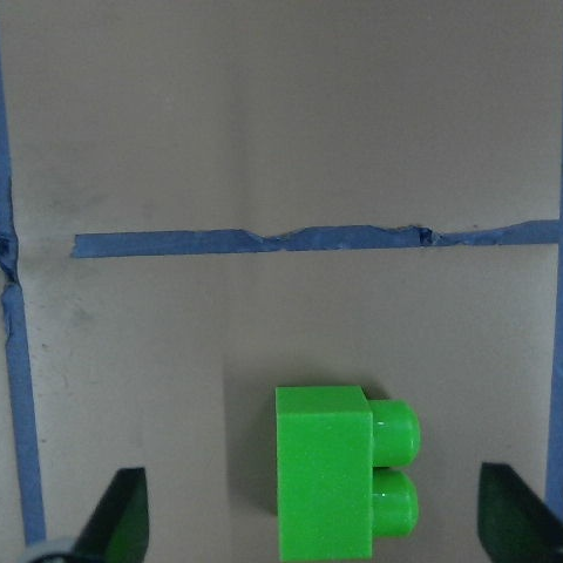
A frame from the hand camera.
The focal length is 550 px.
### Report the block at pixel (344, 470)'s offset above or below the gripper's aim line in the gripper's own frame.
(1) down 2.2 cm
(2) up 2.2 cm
(1) down 2.2 cm

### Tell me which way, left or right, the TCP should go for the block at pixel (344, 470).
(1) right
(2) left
(1) right

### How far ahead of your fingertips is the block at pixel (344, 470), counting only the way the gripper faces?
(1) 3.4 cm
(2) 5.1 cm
(2) 5.1 cm

